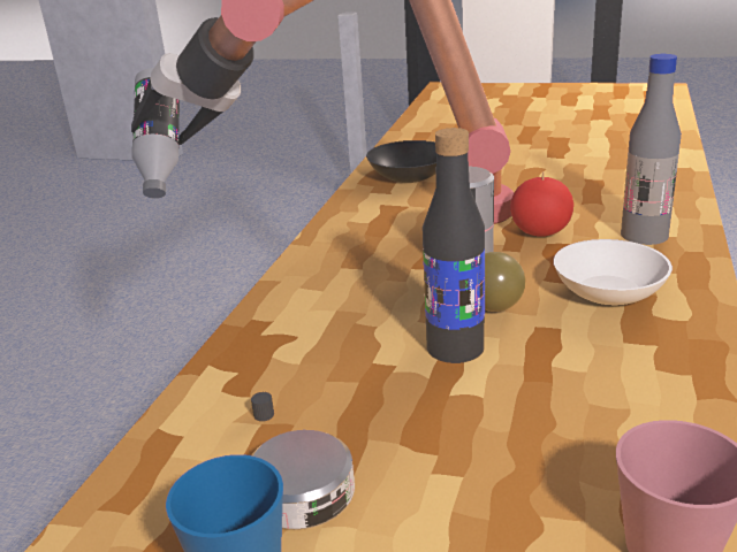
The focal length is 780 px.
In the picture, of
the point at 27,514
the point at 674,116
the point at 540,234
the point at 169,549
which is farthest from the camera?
the point at 27,514

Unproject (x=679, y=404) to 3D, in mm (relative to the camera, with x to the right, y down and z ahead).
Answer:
(282, 116, 707)

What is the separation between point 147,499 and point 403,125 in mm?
1041

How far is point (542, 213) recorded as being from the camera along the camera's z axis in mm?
995

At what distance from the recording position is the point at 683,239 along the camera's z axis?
100.4 centimetres

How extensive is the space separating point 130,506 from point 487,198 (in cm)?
51.2

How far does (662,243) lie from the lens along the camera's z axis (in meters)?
0.999

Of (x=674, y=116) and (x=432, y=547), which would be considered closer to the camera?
(x=432, y=547)

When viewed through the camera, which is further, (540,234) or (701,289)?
(540,234)

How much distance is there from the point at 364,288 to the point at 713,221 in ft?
1.598

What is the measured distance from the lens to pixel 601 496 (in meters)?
0.612

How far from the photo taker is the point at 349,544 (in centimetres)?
58.5

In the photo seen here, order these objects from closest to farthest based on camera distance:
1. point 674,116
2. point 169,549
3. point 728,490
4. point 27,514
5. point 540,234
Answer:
point 728,490 < point 169,549 < point 674,116 < point 540,234 < point 27,514

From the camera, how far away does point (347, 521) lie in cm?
60.5

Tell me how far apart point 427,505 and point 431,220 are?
263 mm

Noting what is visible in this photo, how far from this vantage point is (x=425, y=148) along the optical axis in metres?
1.311

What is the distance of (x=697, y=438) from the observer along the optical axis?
0.558 meters

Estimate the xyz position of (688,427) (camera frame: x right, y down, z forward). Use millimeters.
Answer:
(229, 109, 559)

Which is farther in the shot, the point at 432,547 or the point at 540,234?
the point at 540,234

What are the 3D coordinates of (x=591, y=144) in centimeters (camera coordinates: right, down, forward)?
(38.8, -23.0, 136.0)

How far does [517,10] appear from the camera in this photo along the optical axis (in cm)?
246.3

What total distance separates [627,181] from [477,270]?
0.347m

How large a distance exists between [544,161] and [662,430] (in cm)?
79.8
